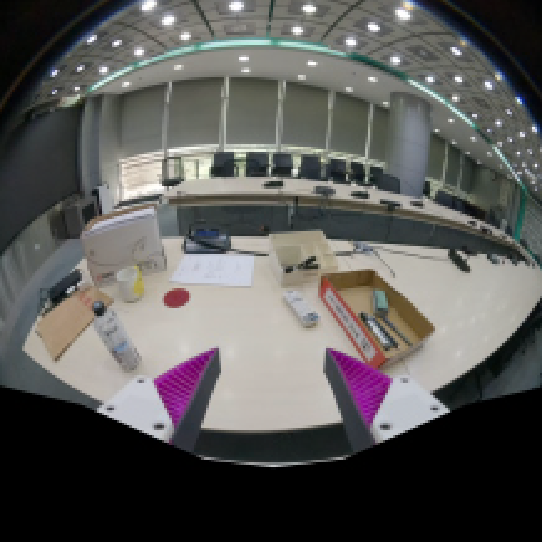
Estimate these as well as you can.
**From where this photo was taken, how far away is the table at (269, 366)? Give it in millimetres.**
467 millimetres

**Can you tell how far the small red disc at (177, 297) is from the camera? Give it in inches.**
25.5 inches

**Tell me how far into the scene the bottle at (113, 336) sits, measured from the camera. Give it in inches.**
13.4 inches

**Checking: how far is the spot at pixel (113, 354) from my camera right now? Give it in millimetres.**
357 millimetres

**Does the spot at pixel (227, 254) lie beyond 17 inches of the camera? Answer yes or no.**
yes

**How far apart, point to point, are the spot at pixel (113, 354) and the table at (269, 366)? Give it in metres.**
0.367 metres

